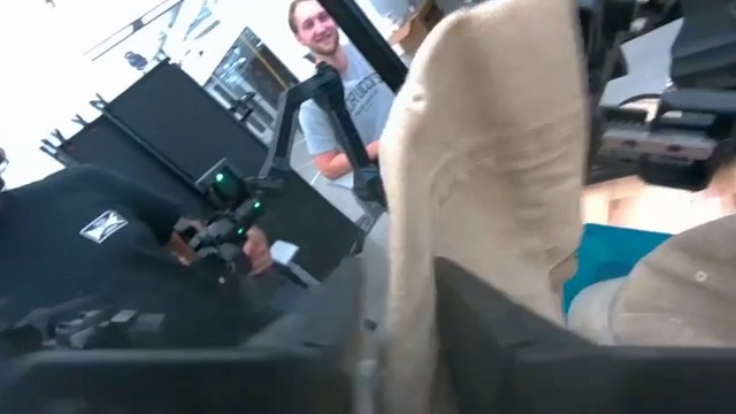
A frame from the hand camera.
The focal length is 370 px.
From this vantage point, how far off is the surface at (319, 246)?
260.2 centimeters.
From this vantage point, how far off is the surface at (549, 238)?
13.8 centimeters.
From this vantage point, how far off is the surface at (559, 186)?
13.2 centimeters.
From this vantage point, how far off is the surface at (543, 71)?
11.9 centimeters.
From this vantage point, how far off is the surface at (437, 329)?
9.8 centimeters.
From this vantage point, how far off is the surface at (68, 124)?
182.0 centimeters.
